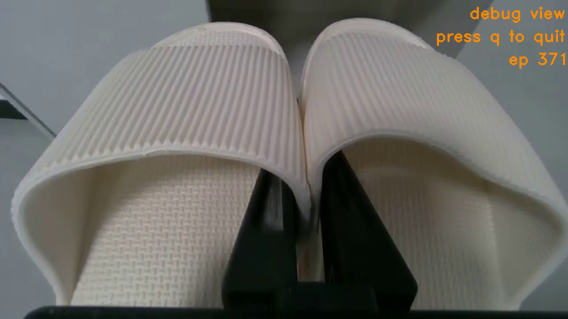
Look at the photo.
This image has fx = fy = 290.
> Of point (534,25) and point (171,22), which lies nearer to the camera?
point (171,22)
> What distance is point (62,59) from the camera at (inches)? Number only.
8.0
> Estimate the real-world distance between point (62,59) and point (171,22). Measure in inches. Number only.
3.5
